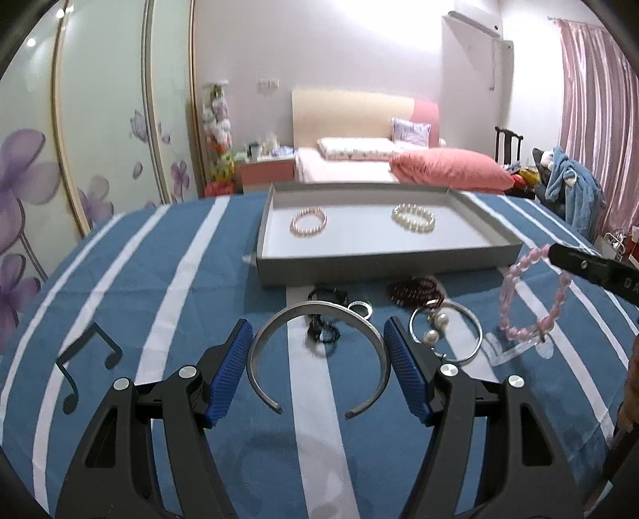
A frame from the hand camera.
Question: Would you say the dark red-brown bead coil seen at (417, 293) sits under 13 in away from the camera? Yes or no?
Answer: Yes

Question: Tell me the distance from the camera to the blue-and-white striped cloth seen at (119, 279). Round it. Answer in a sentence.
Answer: The camera is 9 in from the blue-and-white striped cloth seen at (119, 279).

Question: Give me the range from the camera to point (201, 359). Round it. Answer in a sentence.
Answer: That's 3 in.

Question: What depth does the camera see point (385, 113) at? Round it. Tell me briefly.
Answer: 77 in or so.

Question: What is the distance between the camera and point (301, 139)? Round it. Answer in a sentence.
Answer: It's about 79 in away.

